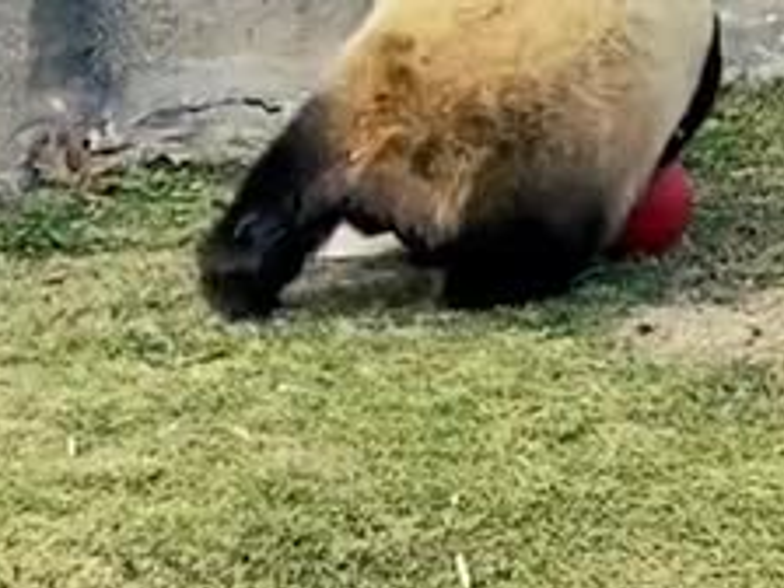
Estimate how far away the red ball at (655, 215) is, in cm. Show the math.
Endpoints: (684, 166), (629, 255)
True span ≈ 17.0 cm
Apparent span = √((684 - 629)² + (255 - 166)²) = 105 px
Focal length ≈ 3040 px
Distance = focal length · true span / apparent span = 3040 · 17.0 / 105 = 492.2 cm
